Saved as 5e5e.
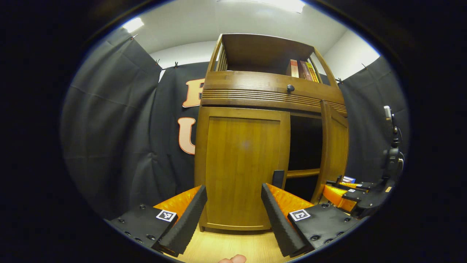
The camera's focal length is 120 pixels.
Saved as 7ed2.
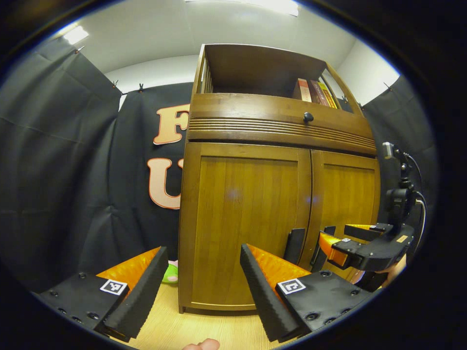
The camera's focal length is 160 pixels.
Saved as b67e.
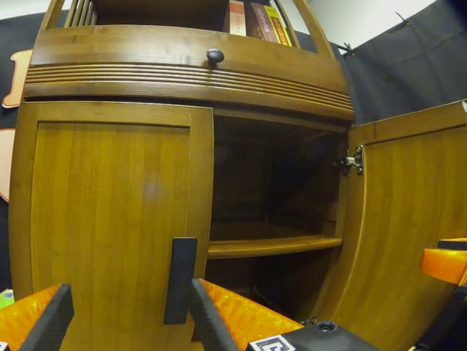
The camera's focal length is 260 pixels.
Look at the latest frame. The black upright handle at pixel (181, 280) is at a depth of 30 cm.
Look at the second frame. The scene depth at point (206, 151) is 32 cm.
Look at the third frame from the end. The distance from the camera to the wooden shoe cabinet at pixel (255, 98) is 34 cm.
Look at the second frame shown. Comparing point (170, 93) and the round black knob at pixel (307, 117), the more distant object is point (170, 93).
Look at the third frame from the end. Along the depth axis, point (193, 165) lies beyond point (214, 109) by 56 cm.
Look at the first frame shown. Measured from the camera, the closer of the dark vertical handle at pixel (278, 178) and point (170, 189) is the dark vertical handle at pixel (278, 178).
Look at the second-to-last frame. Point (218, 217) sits 31 cm from the camera.
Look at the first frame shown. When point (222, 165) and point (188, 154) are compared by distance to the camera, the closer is point (222, 165).
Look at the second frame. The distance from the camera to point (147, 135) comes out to 87 cm.
